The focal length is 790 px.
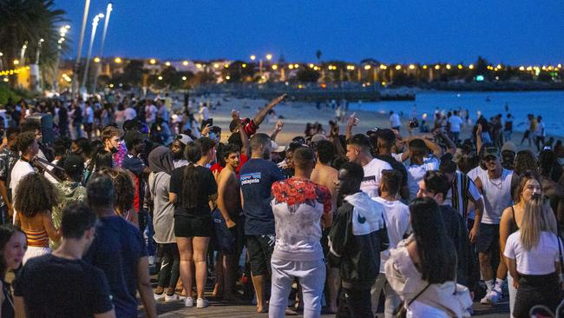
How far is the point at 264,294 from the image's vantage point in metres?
8.75

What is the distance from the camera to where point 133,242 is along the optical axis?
17.7ft

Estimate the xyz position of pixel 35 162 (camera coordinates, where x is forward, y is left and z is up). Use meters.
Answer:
(9.28, 2.89, -0.05)

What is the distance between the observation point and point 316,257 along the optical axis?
7.16m

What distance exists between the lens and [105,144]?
34.1ft

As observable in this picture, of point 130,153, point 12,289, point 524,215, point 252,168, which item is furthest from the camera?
point 130,153

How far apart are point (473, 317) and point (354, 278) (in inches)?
101

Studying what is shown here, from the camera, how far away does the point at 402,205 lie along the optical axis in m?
7.00

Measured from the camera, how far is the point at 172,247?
9500mm

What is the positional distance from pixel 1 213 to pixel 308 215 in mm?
4974

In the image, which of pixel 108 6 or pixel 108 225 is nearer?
pixel 108 225

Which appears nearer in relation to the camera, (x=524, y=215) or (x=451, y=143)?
(x=524, y=215)

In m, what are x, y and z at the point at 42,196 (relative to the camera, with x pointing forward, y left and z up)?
(6.76, 2.04, -0.32)

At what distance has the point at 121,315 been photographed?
5297 millimetres

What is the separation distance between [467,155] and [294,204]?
4.54 metres

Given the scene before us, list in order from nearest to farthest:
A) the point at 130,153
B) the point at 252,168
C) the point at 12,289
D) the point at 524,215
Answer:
1. the point at 12,289
2. the point at 524,215
3. the point at 252,168
4. the point at 130,153

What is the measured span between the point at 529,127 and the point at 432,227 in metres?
33.1

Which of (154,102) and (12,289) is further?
(154,102)

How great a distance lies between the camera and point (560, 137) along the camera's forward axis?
153 ft

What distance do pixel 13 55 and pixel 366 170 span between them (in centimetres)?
5560

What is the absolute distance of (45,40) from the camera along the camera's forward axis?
202ft

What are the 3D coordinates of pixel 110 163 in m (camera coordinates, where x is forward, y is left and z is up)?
(9.23, 1.99, -0.06)

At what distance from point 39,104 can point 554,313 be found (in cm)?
3173
